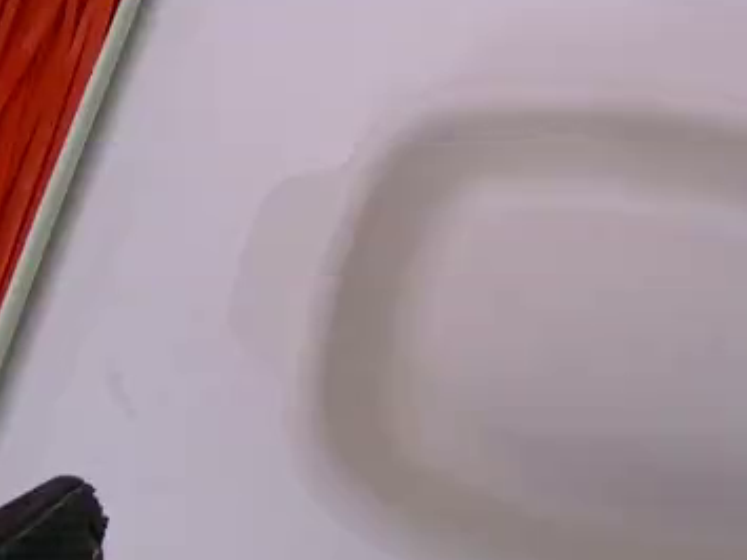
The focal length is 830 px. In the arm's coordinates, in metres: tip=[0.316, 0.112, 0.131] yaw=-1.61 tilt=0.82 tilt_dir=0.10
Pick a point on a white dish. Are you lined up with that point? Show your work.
White dish: at (657, 135)
Spot straight below the gripper: (577, 523)
Error right in the image: about 0.030 m
Error up in the image: about 0.112 m
Image right, in the arm's axes = (cos(yaw), sin(yaw)) = (cos(-1.61), sin(-1.61)) = (-0.039, -0.999)
Image up, in the arm's axes = (-sin(yaw), cos(yaw)) = (0.999, -0.039)
Move = error right * image right + error up * image up = 0.030 * (-0.039, -0.999) + 0.112 * (0.999, -0.039) = (0.111, -0.034) m
Target = tip + move = (0.316, 0.112) + (0.111, -0.034) = (0.427, 0.078) m
Length of the move = sqrt(0.111^2 + (-0.034)^2) = 0.116 m
Lined up (within 0.02 m)? 0.116 >= 0.02, so no
